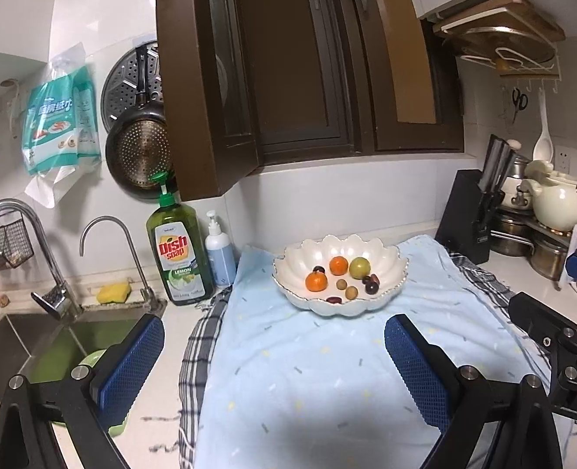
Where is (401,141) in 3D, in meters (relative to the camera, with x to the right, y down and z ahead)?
(0.331, -0.269, 0.695)

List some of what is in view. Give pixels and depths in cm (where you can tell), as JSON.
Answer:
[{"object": "white scalloped bowl", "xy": [390, 264], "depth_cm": 56.3}, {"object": "light blue towel", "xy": [320, 371], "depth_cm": 36.7}, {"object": "sink", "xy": [20, 353]}, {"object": "green-yellow round fruit", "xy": [360, 267], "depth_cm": 56.4}, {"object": "pump bottle", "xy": [220, 253], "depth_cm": 57.9}]

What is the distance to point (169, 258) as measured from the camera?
1.695 ft

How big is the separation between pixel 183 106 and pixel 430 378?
0.35m

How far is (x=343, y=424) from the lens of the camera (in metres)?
0.27

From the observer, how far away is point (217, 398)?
12.69 inches

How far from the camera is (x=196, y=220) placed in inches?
21.11

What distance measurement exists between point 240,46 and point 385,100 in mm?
413

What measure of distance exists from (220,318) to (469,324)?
18.93 inches

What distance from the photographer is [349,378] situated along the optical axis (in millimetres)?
346

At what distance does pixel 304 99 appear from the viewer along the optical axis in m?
0.70

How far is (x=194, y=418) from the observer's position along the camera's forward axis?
29.0cm

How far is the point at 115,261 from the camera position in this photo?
24.48 inches

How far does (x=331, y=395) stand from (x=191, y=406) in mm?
202

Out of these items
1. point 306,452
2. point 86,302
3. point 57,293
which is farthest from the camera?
point 86,302

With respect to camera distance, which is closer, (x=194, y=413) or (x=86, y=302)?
(x=194, y=413)

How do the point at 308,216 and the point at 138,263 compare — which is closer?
the point at 138,263

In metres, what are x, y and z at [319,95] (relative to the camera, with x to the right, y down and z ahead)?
(0.094, -0.402, 0.700)
